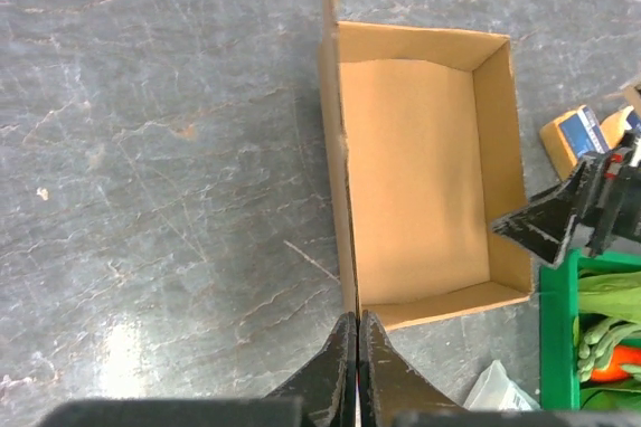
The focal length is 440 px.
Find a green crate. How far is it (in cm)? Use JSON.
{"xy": [557, 284], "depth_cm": 49.6}
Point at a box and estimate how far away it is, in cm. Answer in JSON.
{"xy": [418, 105], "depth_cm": 46.1}
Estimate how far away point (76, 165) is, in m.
0.364
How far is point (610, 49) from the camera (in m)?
0.629
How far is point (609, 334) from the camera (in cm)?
48.1
